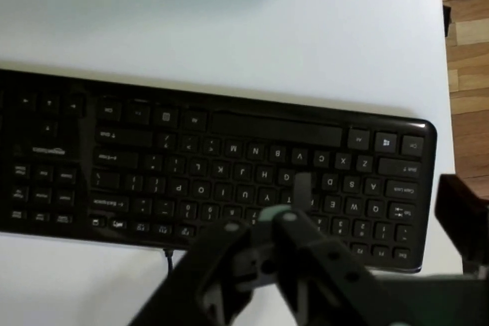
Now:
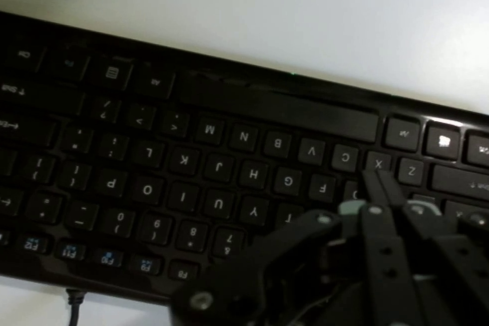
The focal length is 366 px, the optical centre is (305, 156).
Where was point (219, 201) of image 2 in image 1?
[245, 193]
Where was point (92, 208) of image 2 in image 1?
[170, 203]
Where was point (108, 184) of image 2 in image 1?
[177, 188]
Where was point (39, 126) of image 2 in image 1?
[129, 156]
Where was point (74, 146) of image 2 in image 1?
[152, 167]
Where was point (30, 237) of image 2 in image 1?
[138, 223]
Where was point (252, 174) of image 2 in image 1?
[263, 174]
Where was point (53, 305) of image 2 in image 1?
[156, 256]
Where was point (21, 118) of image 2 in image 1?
[117, 152]
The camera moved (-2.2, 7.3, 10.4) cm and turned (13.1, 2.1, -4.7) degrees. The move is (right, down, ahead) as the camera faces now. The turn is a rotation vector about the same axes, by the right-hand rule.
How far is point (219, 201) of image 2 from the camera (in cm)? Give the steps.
Same point in image 1: (245, 193)
Lens distortion: small
With the camera's turn undone = (245, 193) rotated by (-13.1, -2.1, 4.7) degrees = (221, 276)
Shift in y = 276 - 201 = 75 px
Pixels from centre = 276 - 156 = 120 px
Depth = (focal length · move down - pixels from centre · move ahead) / shift = (366 · 7.3 - 120 · 10.4) / 75 = (2671.8 - 1248) / 75 = 1423.8 / 75 = 19.0 cm
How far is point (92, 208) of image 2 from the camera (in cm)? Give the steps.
Same point in image 1: (170, 203)
Lens distortion: small
With the camera's turn undone = (170, 203) rotated by (-13.1, -2.1, 4.7) degrees = (139, 281)
Shift in y = 281 - 208 = 73 px
Pixels from centre = 281 - 156 = 125 px
Depth = (focal length · move down - pixels from centre · move ahead) / shift = (366 · 7.3 - 125 · 10.4) / 73 = (2671.8 - 1300) / 73 = 1371.8 / 73 = 18.8 cm
